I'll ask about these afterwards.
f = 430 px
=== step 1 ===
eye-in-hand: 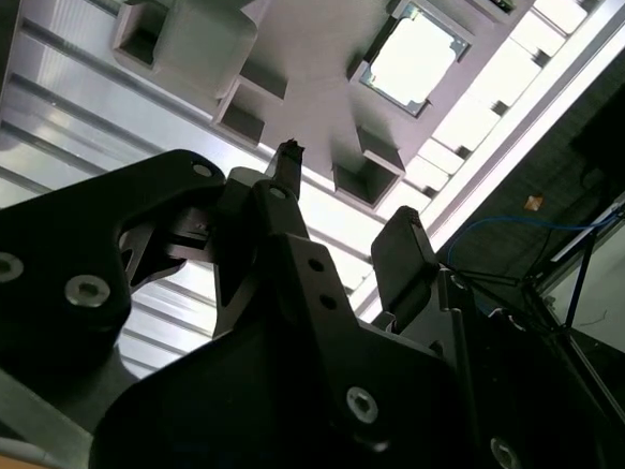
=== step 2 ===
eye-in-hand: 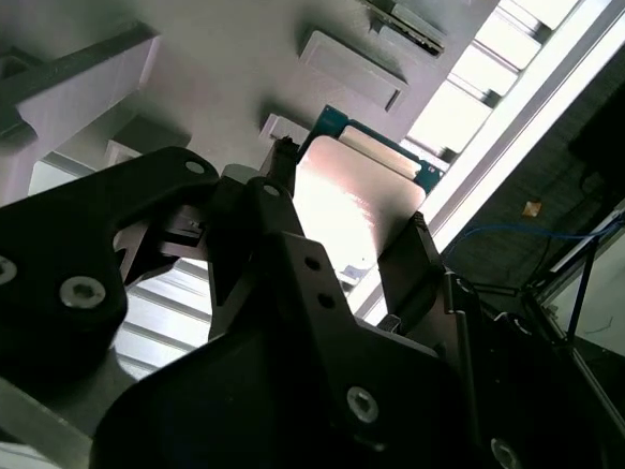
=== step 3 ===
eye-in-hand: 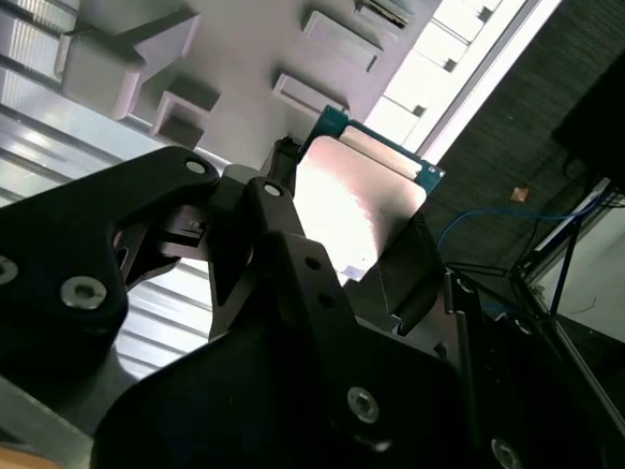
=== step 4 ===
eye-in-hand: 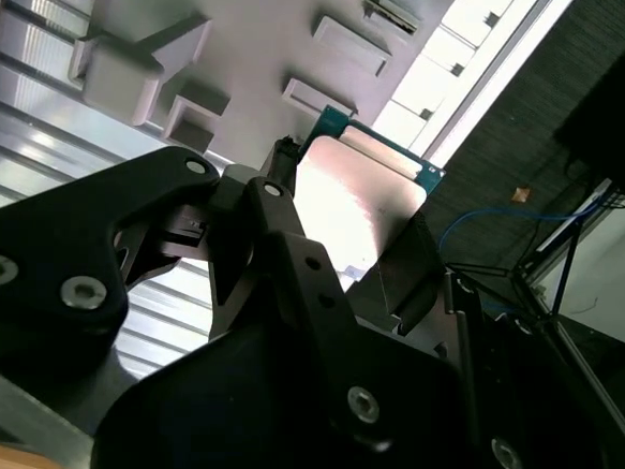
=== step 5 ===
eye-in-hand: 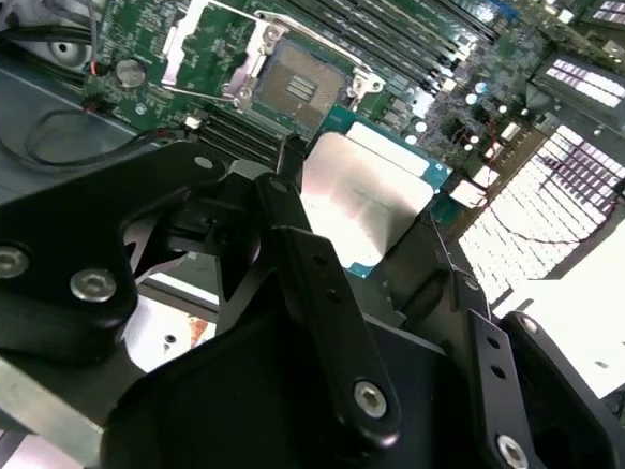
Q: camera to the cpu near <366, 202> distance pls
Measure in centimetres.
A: Approximately 14.9 centimeters
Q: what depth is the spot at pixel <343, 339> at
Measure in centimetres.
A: Approximately 7.5 centimeters
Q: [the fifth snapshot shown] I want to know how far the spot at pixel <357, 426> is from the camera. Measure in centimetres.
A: Approximately 6.1 centimeters
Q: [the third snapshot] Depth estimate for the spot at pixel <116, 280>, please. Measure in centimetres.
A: Approximately 7.0 centimeters
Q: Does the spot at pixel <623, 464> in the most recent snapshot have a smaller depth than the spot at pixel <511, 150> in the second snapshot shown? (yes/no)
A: Yes
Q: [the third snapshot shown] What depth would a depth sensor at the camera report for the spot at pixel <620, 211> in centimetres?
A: Approximately 114.8 centimeters
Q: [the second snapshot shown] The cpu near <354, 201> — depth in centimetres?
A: Approximately 14.7 centimeters
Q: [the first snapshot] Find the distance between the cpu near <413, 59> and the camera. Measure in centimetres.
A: Approximately 26.3 centimeters
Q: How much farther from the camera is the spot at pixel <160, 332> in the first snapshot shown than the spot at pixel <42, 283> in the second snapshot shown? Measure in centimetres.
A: 36.2 centimeters
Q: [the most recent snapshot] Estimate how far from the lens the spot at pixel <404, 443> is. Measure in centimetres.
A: Approximately 7.0 centimeters
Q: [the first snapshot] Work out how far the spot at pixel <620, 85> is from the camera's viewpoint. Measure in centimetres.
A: Approximately 108.5 centimeters
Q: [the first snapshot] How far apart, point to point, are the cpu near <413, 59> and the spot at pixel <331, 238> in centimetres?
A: Approximately 15.8 centimeters
